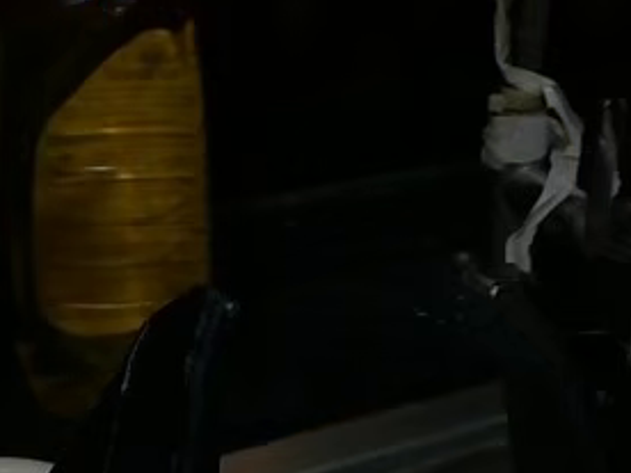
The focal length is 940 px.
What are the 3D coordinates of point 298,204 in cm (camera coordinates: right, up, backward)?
(-0.9, 1.6, -46.4)

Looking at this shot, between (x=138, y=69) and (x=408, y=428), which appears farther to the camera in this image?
(x=408, y=428)

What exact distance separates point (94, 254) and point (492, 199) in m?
0.191

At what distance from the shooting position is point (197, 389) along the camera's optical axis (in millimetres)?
86

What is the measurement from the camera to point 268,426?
39.9 cm

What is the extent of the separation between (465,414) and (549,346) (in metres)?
0.343

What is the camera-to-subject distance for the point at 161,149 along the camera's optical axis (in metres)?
0.361

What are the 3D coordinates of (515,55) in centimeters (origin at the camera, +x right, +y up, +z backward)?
(9.1, 8.3, -42.3)

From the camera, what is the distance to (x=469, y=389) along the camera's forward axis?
0.429 meters

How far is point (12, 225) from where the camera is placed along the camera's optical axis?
0.363m

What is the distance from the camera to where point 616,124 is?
1.300 feet

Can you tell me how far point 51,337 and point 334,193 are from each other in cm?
16.1

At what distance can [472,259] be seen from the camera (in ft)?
1.586

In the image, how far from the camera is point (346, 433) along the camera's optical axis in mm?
406

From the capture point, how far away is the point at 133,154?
359mm

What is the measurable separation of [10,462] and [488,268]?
0.806 ft

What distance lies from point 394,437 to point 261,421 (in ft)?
0.194

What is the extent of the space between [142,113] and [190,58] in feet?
0.092

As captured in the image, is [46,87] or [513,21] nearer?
[46,87]

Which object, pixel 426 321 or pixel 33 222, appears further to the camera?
pixel 426 321

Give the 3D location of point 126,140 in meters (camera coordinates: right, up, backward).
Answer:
(-0.073, 0.038, -0.356)
